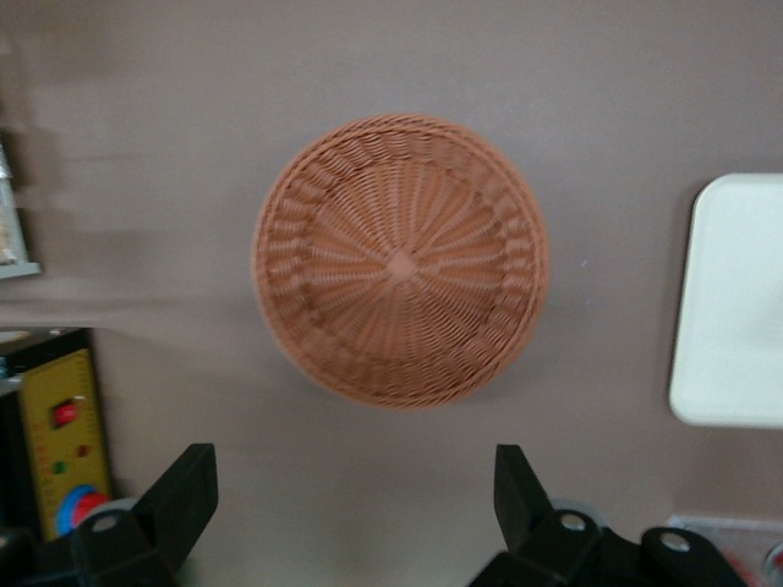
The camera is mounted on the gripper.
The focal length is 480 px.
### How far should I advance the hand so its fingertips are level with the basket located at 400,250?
35.9 centimetres

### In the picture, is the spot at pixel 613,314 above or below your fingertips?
Above

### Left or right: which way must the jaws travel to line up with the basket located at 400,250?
Right

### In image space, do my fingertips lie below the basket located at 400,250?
Yes

